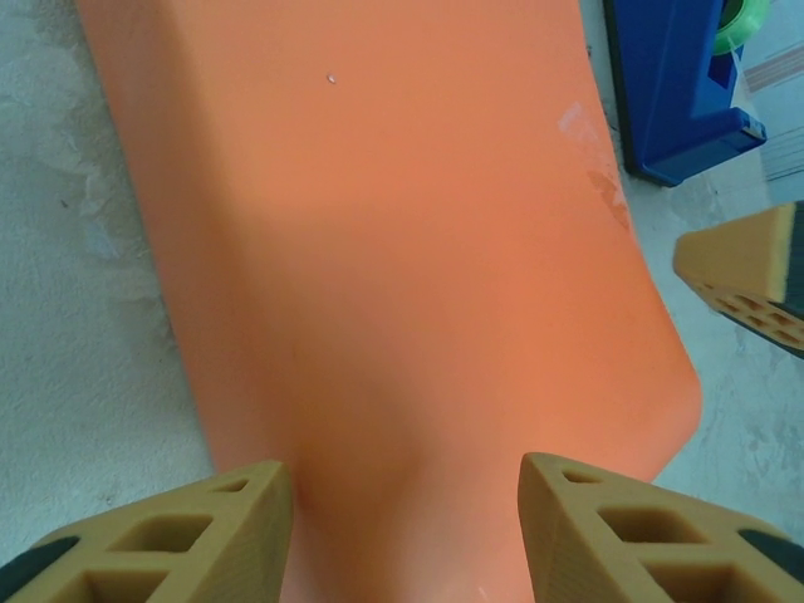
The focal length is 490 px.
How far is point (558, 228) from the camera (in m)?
0.145
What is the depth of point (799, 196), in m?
0.553
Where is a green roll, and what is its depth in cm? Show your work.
Position in the image: (744, 21)
Edge pixels: (721, 21), (756, 31)
Size in the image = √((756 - 721)² + (31 - 21)²) = 36 px
Physical size ≈ 2.2 cm
Distance from the camera = focal length · physical size / size in the image = 490 · 2.2 / 36 = 29.9 cm
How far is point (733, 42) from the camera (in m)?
0.309
